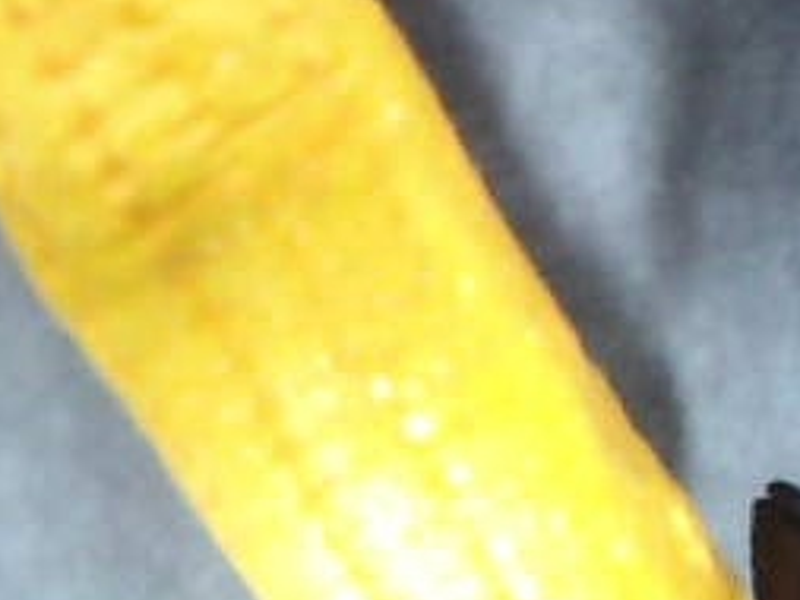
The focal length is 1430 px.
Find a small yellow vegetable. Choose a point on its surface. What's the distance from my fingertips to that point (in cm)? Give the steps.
Where the fingertips would meet: at (294, 537), depth ≈ 13.3 cm
Small yellow vegetable: at (203, 137), depth ≈ 11.7 cm
Forward = object depth - fingertip depth = 11.7 - 13.3 = -1.6 cm
Right of the fingertips ≈ -0.7 cm
Down from the fingertips ≈ -3.6 cm
Total distance = √(forward² + right² + down²) = √((-1.6)² + (-0.7)² + (-3.6)²) = 4.0 cm
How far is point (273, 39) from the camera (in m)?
0.117
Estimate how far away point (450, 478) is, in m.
0.123
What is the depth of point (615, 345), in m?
0.163
